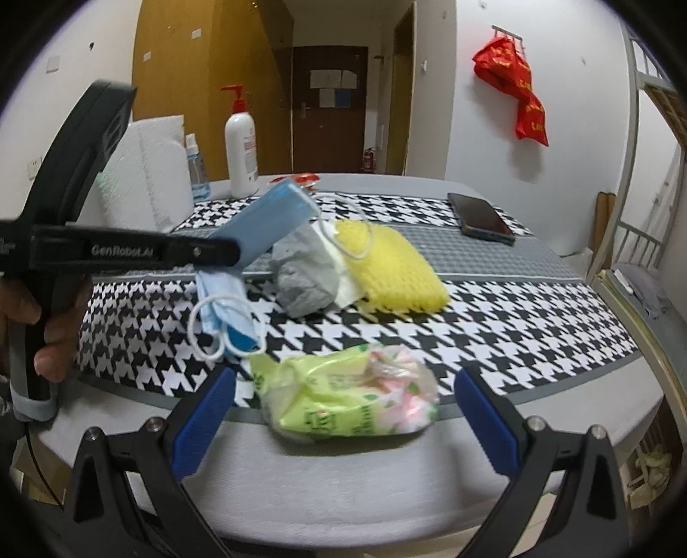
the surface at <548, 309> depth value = 0.189 metres
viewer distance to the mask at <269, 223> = 0.175 metres
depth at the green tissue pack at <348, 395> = 0.100 metres
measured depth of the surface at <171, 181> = 0.277 metres
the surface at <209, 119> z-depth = 1.074 metres
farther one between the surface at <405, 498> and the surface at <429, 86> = the surface at <429, 86>
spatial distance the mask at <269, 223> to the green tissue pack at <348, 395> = 0.128 metres
